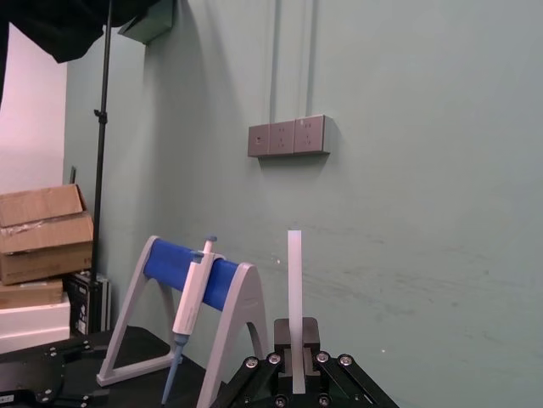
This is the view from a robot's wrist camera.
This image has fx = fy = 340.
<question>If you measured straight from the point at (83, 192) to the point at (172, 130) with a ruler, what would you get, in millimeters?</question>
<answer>1089 mm</answer>
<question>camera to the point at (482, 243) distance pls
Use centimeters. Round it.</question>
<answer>59 cm</answer>
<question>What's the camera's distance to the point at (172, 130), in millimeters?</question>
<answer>1315 mm</answer>
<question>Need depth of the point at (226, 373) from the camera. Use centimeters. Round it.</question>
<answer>103 cm</answer>
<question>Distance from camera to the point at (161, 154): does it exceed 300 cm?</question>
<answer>No</answer>
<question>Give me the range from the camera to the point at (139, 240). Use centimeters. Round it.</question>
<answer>149 cm</answer>
